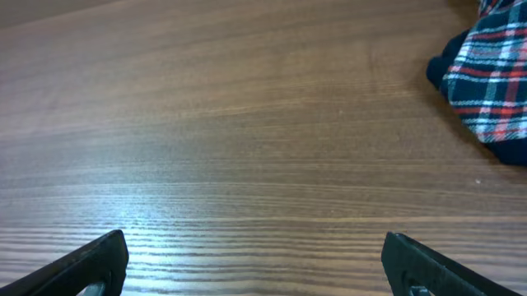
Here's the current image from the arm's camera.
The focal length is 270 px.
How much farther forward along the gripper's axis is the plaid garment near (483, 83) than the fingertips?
14.3 centimetres.

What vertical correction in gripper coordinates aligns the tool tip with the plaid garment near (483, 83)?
Up: 3.0 centimetres.

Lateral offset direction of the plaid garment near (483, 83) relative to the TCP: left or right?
Right.

